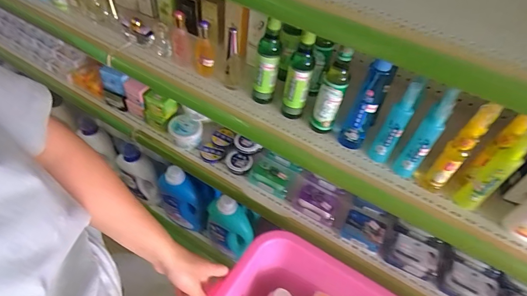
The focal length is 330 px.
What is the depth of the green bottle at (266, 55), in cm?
67.5
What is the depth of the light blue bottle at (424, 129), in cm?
57.9
